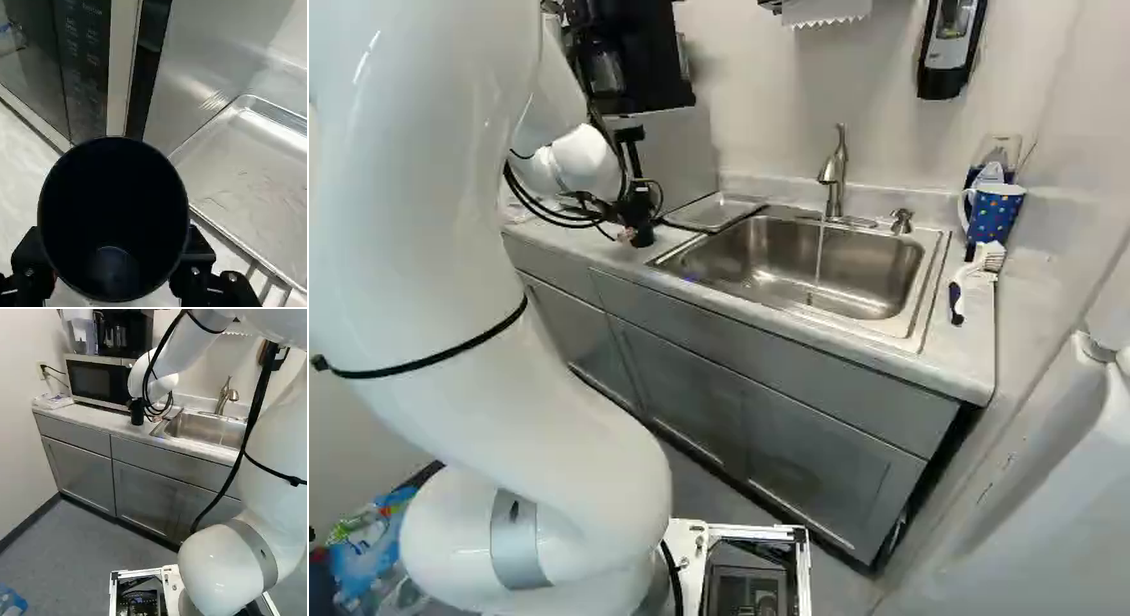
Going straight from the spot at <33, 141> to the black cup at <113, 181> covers 0.284 metres.
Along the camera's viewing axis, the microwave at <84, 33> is 0.159 metres out.
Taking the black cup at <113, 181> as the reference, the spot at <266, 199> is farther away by 0.200 metres.
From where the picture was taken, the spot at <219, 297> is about 0.115 metres away.
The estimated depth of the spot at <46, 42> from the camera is 0.193 metres.
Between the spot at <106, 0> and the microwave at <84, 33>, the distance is 0.033 metres.
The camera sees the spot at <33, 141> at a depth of 0.358 metres.
